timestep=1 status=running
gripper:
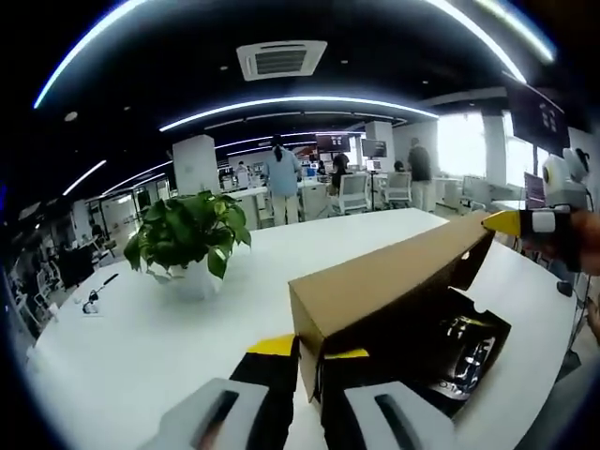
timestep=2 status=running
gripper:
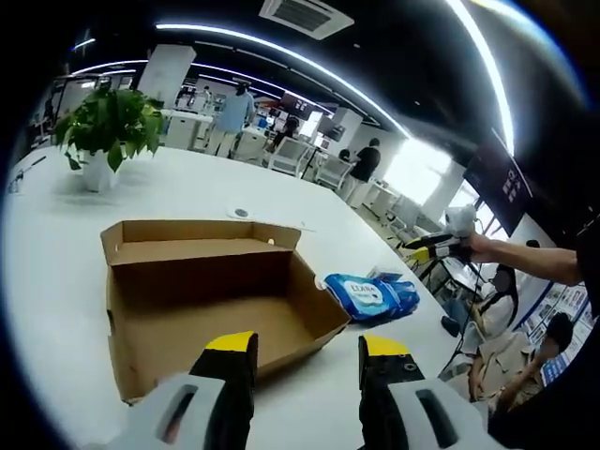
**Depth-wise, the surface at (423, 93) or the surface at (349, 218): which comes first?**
surface at (349, 218)

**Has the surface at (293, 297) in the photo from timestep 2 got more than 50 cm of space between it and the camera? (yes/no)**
no

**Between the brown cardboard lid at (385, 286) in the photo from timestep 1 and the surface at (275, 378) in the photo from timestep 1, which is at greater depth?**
brown cardboard lid at (385, 286) in the photo from timestep 1

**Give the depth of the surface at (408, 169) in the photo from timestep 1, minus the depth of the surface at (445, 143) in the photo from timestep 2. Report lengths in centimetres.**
-55.0

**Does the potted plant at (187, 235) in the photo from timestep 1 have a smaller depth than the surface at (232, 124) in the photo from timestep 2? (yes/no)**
yes

